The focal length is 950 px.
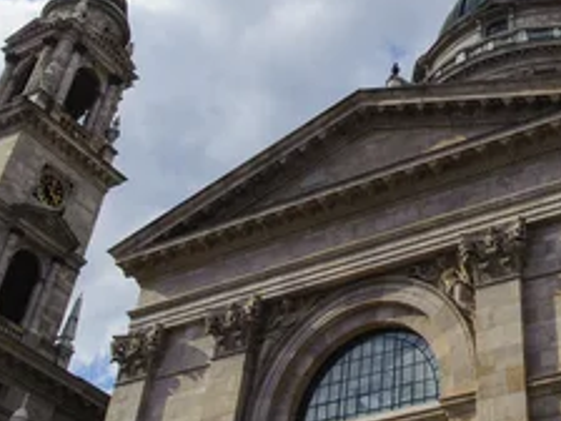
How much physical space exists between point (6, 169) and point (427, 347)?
23232mm

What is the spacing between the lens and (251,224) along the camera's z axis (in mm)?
25375

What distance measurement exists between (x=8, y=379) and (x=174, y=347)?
12069mm

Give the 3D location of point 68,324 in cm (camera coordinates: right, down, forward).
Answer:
(-815, 443, 3945)

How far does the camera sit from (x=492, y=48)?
39.7 meters

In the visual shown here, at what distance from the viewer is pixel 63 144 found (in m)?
41.9

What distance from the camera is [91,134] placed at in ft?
143

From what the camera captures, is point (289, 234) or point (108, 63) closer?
point (289, 234)

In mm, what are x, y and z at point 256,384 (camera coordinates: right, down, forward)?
(-507, 4119, 23146)

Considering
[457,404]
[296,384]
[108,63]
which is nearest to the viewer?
[457,404]

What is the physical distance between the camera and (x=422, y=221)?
879 inches

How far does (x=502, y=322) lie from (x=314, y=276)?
5795mm

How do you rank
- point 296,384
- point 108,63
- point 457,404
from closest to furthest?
point 457,404
point 296,384
point 108,63

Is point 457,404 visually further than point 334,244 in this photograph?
No

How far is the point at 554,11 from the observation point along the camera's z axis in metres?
41.4

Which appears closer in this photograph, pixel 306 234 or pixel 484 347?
pixel 484 347

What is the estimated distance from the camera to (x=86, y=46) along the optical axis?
4563cm

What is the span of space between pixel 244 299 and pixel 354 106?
582cm

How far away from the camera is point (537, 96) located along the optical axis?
21.7 meters

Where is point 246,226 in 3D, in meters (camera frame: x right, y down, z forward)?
(-0.84, 0.42, 25.48)

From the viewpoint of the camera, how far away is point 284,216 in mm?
24955

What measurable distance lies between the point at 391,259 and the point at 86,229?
2240 centimetres

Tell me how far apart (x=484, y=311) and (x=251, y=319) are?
259 inches
